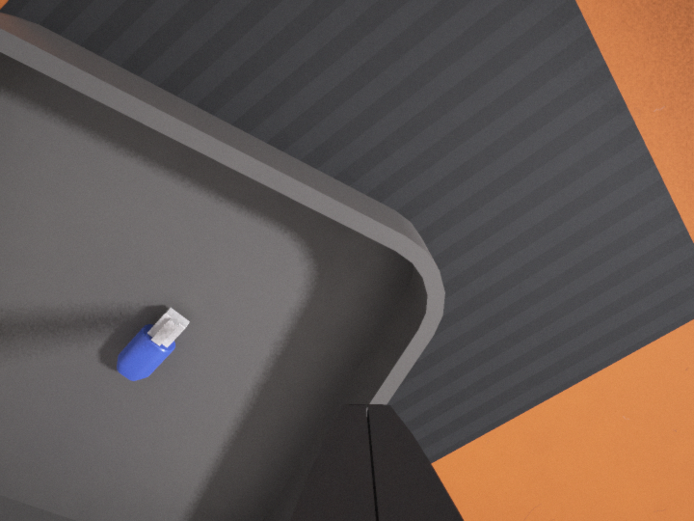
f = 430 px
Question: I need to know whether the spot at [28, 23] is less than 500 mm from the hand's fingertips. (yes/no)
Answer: yes

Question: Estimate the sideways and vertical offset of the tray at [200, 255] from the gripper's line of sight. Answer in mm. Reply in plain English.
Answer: You'd go 73 mm left and 25 mm up.

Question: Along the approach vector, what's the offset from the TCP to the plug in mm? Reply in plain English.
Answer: Around 64 mm to go.

